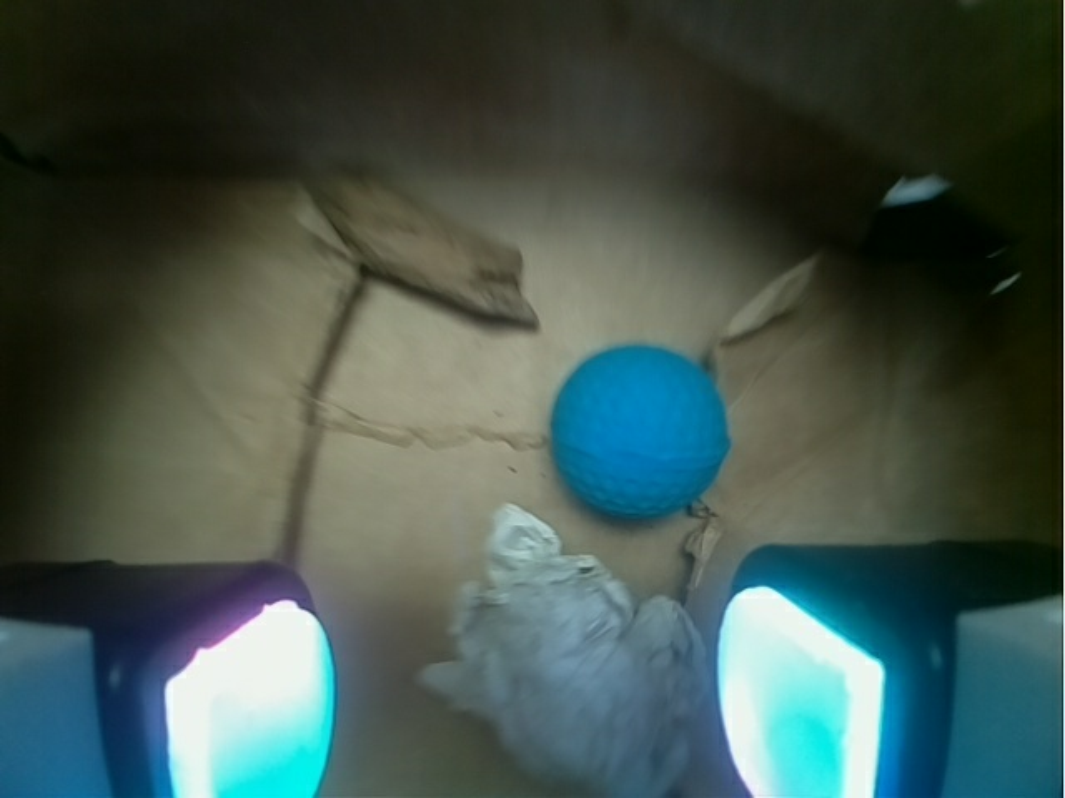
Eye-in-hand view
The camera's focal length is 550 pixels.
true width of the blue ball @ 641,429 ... 37 mm
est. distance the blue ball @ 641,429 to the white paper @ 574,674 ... 48 mm
